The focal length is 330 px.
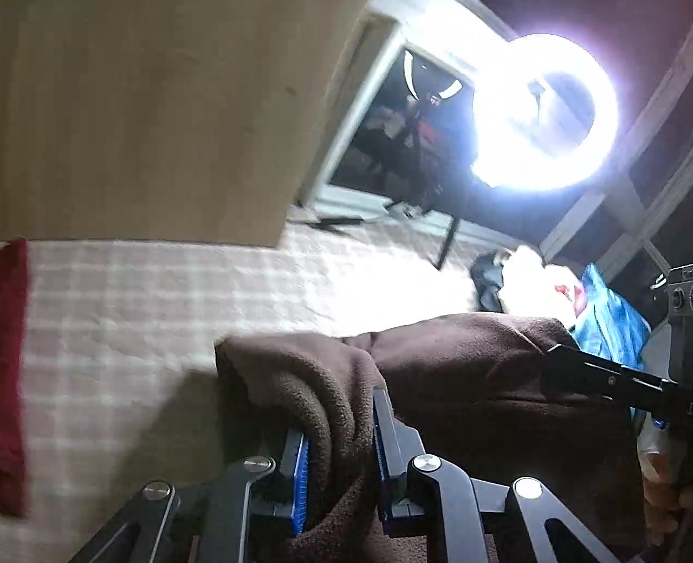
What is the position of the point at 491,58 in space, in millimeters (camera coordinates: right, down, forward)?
(214, -340, 384)

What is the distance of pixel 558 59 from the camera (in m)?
0.354

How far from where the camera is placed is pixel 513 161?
494 millimetres

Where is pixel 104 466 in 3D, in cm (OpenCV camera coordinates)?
(-18.1, 13.3, 17.0)

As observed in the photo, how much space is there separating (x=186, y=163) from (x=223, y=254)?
11.8 cm

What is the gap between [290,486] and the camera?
2.75 inches

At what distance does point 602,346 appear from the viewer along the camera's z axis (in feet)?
1.366

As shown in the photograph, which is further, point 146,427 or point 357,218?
point 357,218

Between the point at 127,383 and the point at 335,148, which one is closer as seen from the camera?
the point at 127,383

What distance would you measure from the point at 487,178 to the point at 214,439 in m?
0.552

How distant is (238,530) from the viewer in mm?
51

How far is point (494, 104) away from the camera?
43.2 cm

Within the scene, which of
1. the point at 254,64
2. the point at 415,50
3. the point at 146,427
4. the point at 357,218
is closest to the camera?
the point at 146,427

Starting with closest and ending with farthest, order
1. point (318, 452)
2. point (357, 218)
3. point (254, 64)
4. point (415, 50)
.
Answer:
point (318, 452) → point (254, 64) → point (415, 50) → point (357, 218)

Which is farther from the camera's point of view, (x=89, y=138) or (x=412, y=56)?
(x=412, y=56)

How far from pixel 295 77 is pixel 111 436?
1.224 ft

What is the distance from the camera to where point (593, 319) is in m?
0.448

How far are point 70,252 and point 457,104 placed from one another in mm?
616

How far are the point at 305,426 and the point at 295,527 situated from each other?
38 millimetres

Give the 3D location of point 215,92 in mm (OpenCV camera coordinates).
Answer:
(-129, -192, 279)

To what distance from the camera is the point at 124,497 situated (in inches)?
6.41

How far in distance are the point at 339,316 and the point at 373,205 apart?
30.9 cm

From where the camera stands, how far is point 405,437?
89 millimetres
